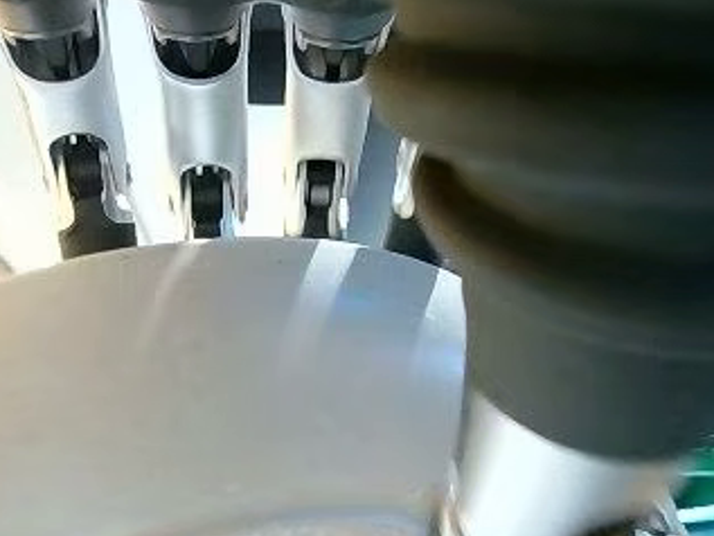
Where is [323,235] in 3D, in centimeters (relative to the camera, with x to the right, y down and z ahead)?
(-0.8, -0.7, 15.3)

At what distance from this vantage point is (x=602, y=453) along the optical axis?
0.09 metres

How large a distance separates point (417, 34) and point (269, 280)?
0.146 feet

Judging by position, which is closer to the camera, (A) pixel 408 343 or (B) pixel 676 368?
(B) pixel 676 368

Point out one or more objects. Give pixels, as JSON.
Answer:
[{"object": "plate", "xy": [73, 503]}]

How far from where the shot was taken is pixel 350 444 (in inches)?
4.71

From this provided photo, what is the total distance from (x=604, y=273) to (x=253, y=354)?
5.2cm

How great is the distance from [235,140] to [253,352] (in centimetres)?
6.7

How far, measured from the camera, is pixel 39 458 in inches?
3.62

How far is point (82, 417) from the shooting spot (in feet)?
0.30

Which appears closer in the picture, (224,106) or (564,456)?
(564,456)

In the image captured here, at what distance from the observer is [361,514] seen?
119 millimetres

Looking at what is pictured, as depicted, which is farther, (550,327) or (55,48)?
(55,48)

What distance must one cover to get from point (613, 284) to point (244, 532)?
0.08 m

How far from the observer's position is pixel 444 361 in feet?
0.39

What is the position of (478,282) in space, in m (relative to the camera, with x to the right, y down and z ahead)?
(0.012, 0.002, 0.079)

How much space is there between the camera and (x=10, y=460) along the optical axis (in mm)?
91

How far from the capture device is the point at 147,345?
0.10 meters
